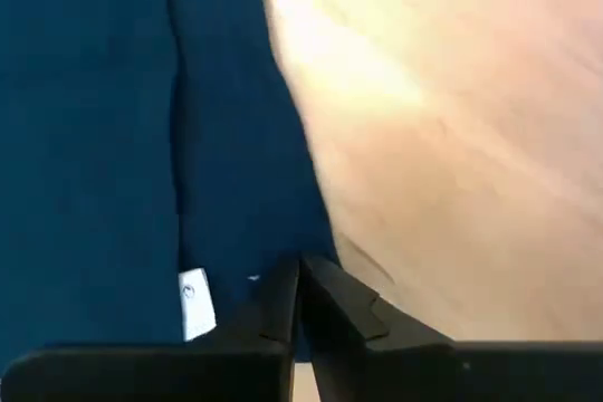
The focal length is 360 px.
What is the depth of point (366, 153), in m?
0.095
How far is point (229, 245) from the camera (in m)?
0.109
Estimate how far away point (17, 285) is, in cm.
13.5
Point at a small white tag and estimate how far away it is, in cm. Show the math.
Pixel: (194, 303)
Edges: (181, 305), (213, 303)
Apparent size = √((213 − 181)² + (305 − 303)²) = 32 px
Real size ≈ 1.1 cm
Distance = focal length × real size ÷ apparent size = 360 × 1.1 ÷ 32 = 12.4 cm
